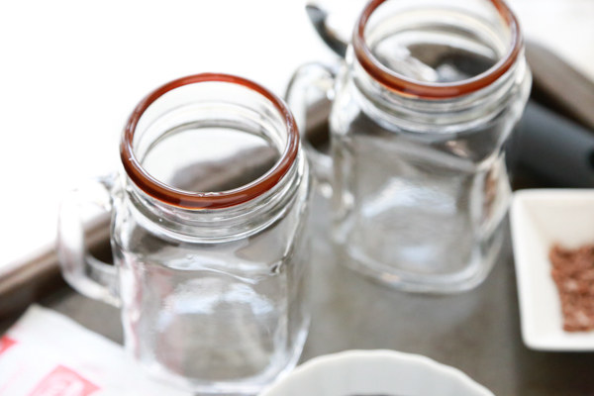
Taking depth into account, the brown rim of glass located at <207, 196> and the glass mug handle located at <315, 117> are 0.153 meters apart.
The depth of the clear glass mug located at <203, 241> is 0.428 meters.
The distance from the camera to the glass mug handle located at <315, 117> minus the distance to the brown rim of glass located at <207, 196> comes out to 0.142 meters.
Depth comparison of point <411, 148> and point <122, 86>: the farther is point <122, 86>.
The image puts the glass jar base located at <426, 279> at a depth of 0.511 meters.
